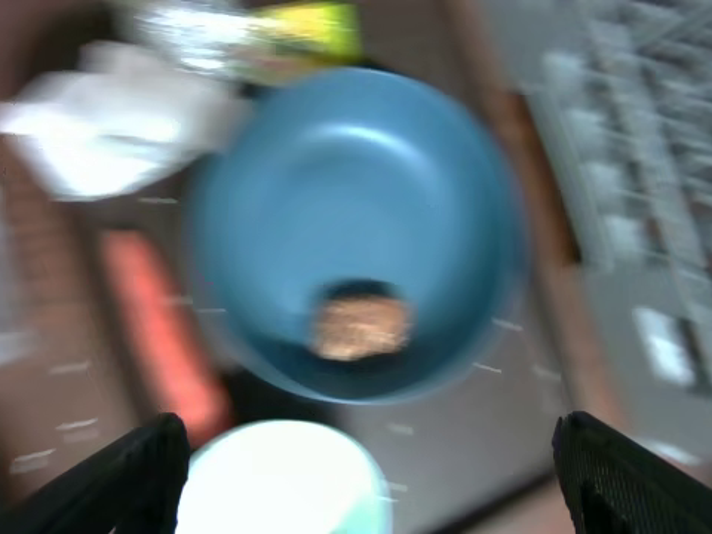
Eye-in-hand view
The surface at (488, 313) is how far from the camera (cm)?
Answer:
About 31.3 centimeters
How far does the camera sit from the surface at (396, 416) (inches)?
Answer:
About 13.2 inches
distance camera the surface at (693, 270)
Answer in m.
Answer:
About 0.293 meters
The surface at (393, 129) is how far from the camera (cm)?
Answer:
About 32.7 centimeters
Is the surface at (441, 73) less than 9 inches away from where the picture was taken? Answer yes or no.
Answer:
No
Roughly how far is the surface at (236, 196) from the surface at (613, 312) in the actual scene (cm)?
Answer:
About 28.5 centimeters
